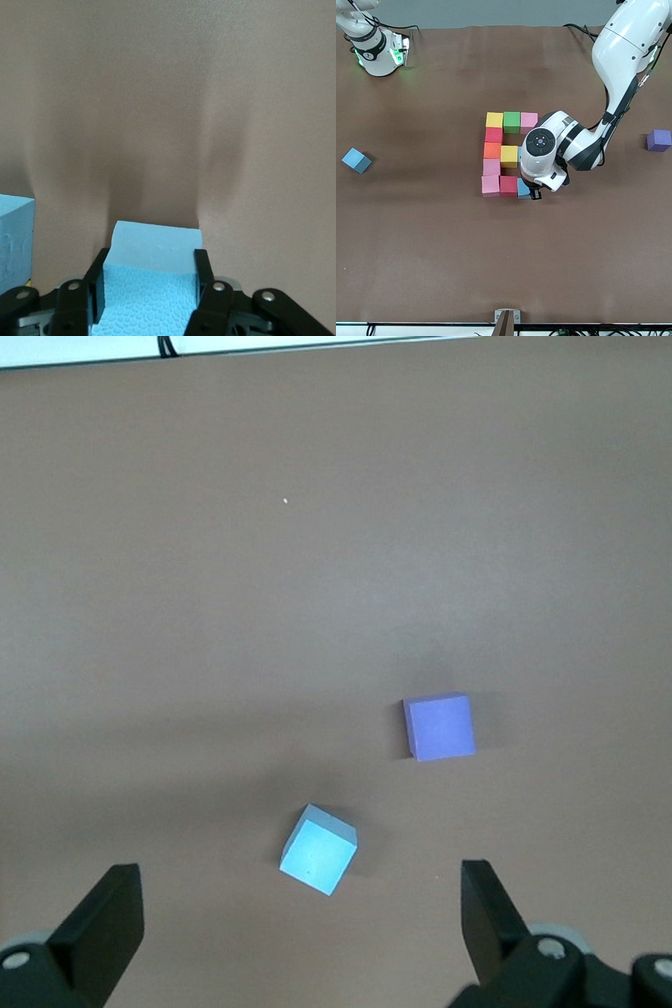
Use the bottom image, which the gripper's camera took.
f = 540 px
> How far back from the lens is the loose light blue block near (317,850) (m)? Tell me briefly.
The depth of the loose light blue block near (317,850) is 0.552 m.
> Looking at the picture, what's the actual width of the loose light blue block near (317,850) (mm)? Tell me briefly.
The true width of the loose light blue block near (317,850) is 66 mm.
